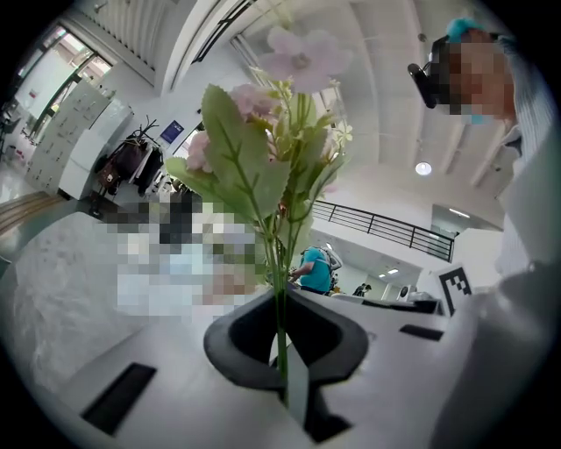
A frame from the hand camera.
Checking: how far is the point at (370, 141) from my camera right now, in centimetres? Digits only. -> 427.2
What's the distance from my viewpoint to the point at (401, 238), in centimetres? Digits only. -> 373.4
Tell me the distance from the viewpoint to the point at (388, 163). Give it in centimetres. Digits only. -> 460.1
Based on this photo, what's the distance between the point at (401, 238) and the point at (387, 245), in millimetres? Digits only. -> 605
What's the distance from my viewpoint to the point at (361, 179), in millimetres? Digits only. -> 5264
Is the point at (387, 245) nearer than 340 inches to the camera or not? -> yes
